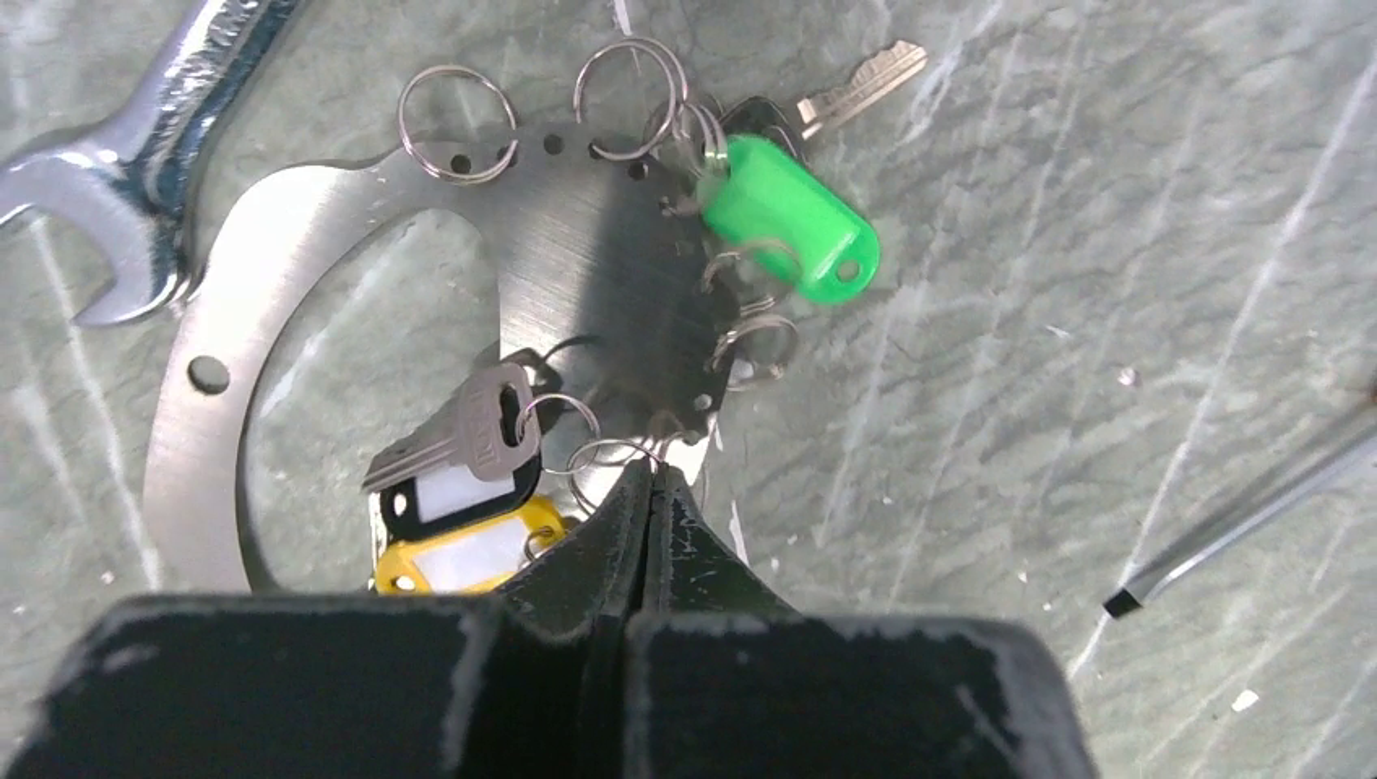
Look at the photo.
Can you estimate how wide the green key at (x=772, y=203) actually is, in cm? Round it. 2 centimeters
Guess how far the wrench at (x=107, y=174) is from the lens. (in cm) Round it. 13 centimeters
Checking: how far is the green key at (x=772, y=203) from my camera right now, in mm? 153 millimeters
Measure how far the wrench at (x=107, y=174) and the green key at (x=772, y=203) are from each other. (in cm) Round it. 13 centimeters
